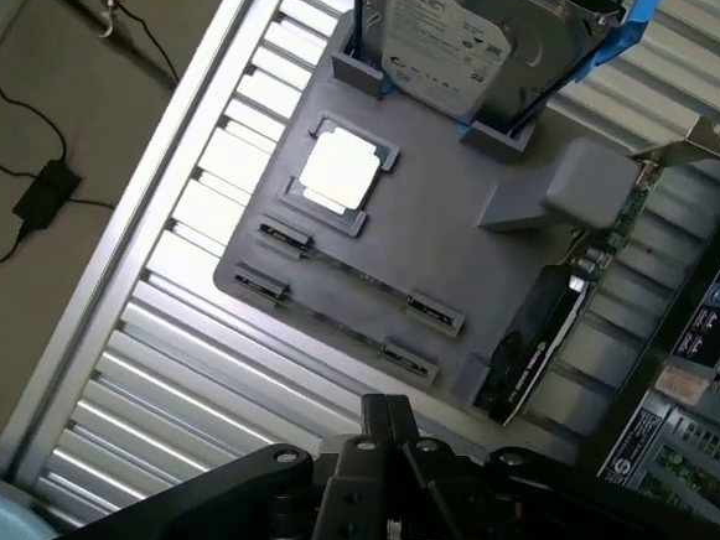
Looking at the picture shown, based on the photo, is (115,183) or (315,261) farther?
(115,183)

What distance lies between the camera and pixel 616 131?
33.2cm

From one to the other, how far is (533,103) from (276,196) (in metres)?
0.165

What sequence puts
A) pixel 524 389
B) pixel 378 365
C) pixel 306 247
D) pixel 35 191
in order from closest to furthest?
pixel 524 389
pixel 306 247
pixel 378 365
pixel 35 191

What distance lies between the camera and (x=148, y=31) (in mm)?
1081

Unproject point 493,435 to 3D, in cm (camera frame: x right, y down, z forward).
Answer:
(9.2, 11.4, 33.9)

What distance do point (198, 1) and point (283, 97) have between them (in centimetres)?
105.8

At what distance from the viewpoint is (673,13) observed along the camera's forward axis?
329 millimetres

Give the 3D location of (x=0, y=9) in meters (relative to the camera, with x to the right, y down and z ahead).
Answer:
(-0.864, -0.627, 1.137)

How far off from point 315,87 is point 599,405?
0.291 m

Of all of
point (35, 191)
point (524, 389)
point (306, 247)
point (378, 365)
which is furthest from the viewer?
point (35, 191)

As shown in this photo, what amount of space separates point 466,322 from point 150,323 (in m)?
0.217

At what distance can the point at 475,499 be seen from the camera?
3.32 inches

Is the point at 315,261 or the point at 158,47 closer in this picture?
the point at 315,261

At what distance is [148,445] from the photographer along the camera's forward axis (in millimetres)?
338

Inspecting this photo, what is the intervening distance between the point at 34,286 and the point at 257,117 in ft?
3.781

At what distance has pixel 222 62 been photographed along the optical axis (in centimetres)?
33.3

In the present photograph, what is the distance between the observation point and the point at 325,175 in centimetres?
31.0

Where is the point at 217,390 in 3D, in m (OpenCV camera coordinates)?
(-0.100, 0.084, 0.337)

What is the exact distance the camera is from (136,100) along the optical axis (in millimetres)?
1168

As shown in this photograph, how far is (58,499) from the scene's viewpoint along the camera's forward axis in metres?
0.339

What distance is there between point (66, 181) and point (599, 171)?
4.205 feet
